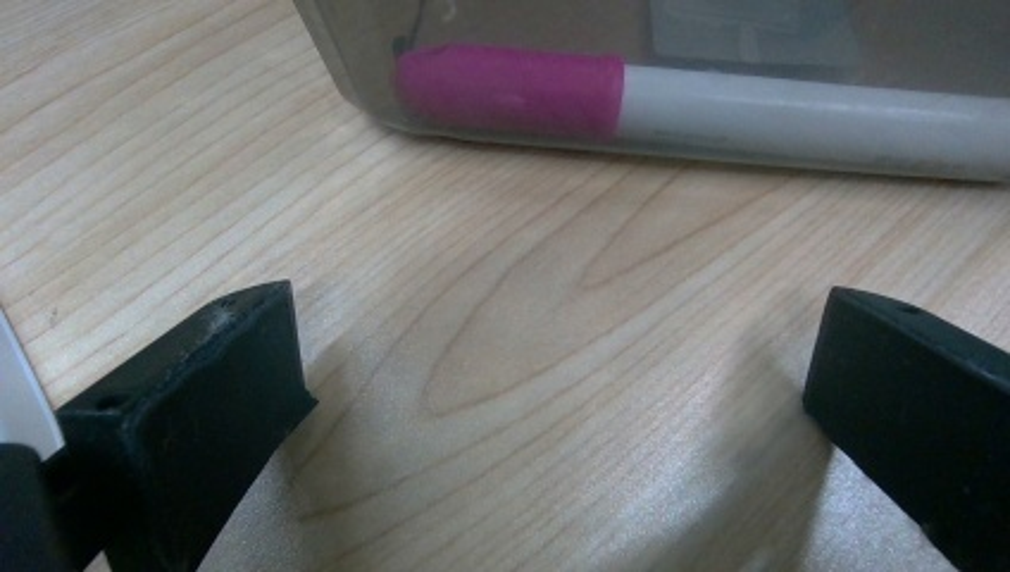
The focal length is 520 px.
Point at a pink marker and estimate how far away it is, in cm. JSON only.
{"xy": [482, 89], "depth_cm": 10.5}
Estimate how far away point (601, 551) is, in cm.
8.9
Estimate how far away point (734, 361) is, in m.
0.102
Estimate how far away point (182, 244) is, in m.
0.111
